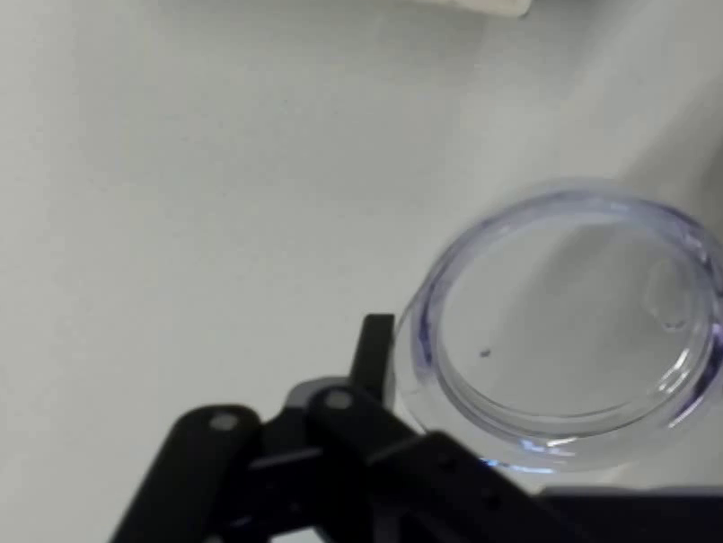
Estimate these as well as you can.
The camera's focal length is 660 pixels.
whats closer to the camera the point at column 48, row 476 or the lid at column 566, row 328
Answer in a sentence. The lid at column 566, row 328 is closest.
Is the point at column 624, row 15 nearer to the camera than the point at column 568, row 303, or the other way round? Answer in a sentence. The point at column 624, row 15 is nearer the lens.
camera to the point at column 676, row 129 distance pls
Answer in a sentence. I'd say 222 mm.
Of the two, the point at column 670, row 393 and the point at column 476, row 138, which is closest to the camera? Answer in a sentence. It looks like the point at column 670, row 393 is nearer.
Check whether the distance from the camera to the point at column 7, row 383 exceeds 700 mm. No.
